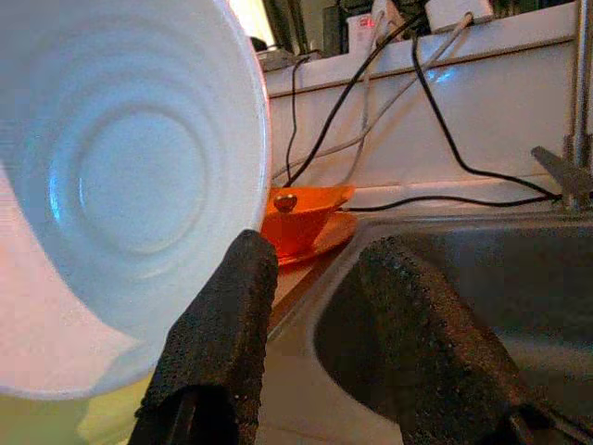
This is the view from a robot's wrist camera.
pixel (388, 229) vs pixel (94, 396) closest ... Pixel (94, 396).
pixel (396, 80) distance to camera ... 0.51 m.
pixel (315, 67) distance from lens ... 0.54 m.
